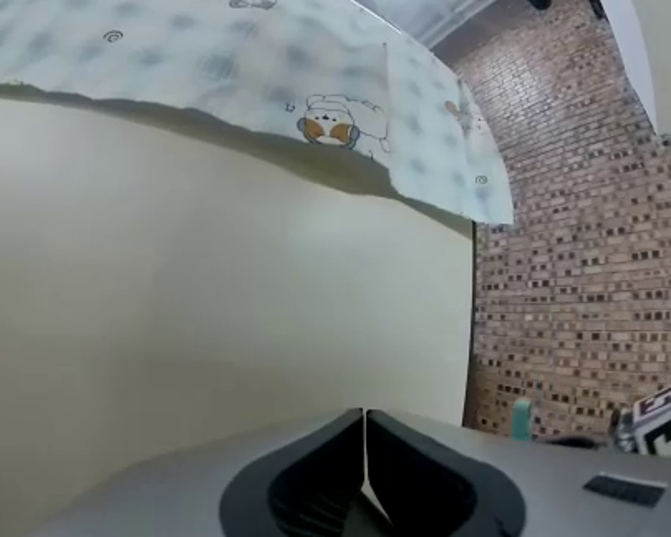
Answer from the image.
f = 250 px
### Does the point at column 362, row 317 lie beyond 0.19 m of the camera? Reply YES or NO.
YES.

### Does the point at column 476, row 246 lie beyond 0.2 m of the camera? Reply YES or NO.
YES.

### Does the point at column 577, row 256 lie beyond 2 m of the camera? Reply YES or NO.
NO.

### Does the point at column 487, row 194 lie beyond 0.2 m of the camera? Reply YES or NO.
YES.

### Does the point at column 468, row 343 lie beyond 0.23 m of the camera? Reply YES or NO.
YES.

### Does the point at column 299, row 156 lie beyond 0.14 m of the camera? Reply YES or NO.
YES.

